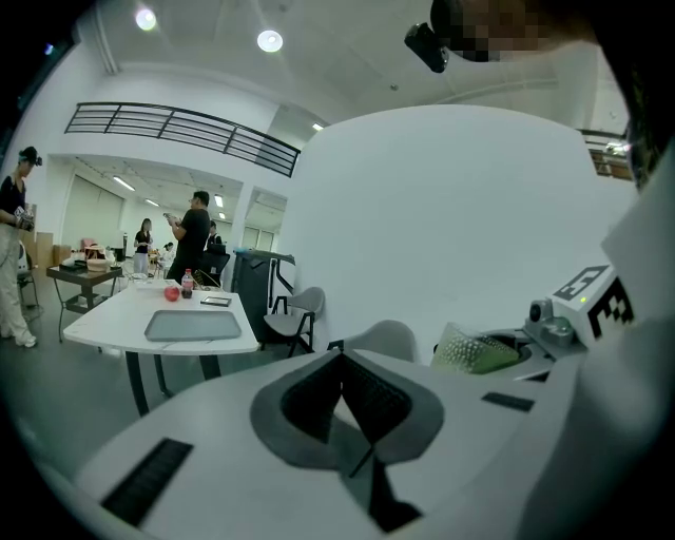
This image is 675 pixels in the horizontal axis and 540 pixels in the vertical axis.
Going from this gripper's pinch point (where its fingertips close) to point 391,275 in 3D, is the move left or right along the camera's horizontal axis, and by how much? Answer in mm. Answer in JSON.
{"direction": "right", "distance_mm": 361}

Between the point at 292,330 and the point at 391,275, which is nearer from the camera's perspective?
the point at 391,275

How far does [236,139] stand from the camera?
2384 mm

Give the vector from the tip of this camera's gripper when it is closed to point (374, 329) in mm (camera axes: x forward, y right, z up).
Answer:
(871, 225, -317)

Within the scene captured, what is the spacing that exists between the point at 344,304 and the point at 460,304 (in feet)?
2.949

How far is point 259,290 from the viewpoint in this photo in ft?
5.314

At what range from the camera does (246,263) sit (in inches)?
60.56

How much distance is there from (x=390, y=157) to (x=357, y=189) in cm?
43.9

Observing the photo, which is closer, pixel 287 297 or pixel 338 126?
pixel 287 297

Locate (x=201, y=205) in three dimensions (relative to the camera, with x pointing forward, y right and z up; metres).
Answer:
(1.394, -1.539, 0.757)

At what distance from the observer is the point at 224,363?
1199 millimetres

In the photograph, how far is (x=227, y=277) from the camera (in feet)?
8.554

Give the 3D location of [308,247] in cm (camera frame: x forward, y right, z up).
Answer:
(203.4, -39.2, 32.3)

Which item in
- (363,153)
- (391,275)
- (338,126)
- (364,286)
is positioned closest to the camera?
(391,275)

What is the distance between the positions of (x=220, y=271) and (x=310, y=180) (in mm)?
1971

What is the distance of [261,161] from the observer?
280.4 cm

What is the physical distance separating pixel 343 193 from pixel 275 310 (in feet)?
4.756

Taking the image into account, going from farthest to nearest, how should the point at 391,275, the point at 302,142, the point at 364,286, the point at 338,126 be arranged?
the point at 302,142 → the point at 338,126 → the point at 364,286 → the point at 391,275

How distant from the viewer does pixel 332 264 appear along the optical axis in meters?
1.589

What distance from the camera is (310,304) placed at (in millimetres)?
1647

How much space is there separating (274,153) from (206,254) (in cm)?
263.8

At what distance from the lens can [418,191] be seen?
0.984m

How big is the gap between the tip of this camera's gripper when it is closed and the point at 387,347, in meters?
0.943

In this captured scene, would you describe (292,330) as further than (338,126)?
No

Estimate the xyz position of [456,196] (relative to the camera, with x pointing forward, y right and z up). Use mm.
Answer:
(784, 709, 457)

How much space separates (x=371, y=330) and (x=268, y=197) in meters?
3.713

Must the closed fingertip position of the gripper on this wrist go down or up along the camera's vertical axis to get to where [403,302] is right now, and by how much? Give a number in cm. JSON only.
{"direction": "down", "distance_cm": 14.1}
